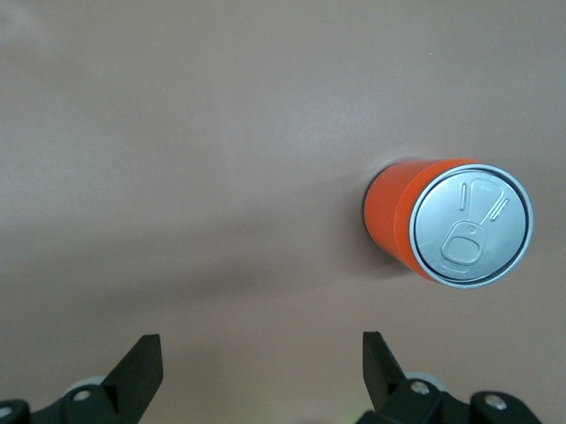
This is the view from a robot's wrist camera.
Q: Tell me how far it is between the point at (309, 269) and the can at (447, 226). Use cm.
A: 28.5 cm.
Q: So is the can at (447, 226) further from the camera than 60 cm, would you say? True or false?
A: False.
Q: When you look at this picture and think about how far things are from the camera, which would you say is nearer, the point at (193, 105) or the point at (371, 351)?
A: The point at (371, 351).
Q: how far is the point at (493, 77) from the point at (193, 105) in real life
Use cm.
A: 54.3 cm.
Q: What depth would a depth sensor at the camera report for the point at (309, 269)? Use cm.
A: 65.8 cm.
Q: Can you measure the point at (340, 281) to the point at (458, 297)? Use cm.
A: 24.0 cm.
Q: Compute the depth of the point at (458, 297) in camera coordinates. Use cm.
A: 67.3 cm.
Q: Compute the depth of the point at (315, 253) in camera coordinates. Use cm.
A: 65.3 cm.
